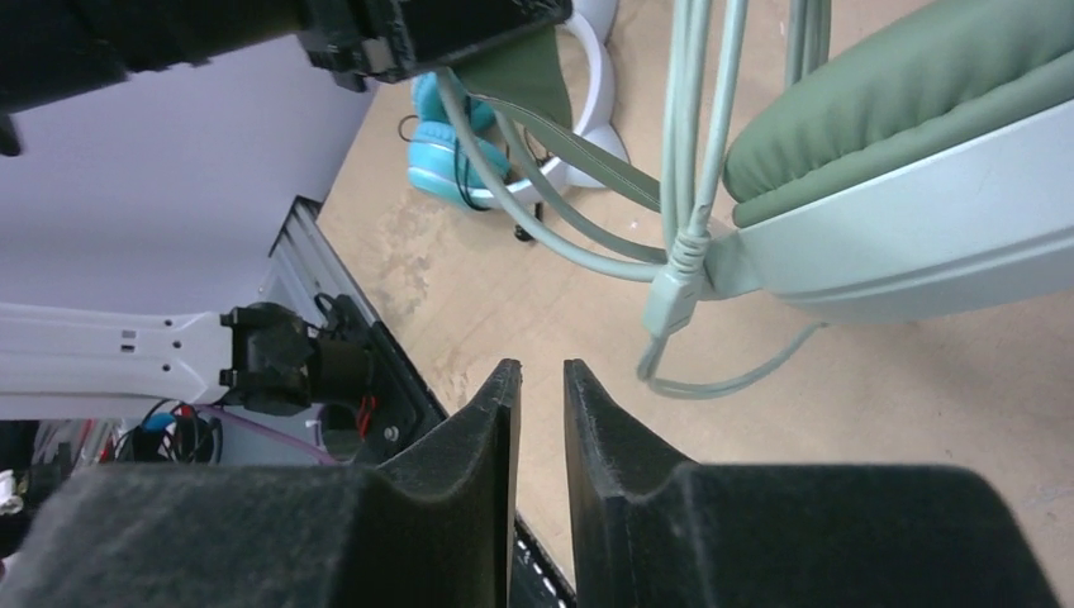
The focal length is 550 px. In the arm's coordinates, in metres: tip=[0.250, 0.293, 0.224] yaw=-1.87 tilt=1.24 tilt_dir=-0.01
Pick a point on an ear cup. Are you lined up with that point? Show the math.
Ear cup: at (419, 98)
Spot straight below the gripper: (787, 409)
Gap right in the picture ≈ -0.238 m
Gap up in the picture ≈ 0.258 m
Picture right, in the arm's axes = (cos(yaw), sin(yaw)) = (cos(-1.87), sin(-1.87)) = (-0.295, -0.956)
Picture up, in the arm's axes = (-sin(yaw), cos(yaw)) = (0.956, -0.295)
Move = gap right × picture right + gap up × picture up = -0.238 × (-0.295, -0.956) + 0.258 × (0.956, -0.295) = (0.317, 0.151) m
New position = tip + move = (0.250, 0.293) + (0.317, 0.151) = (0.567, 0.444) m
Distance to move = √(0.317² + 0.151²) = 0.351 m
Lined up (within 0.02 m)? 0.351 ≥ 0.02, so no
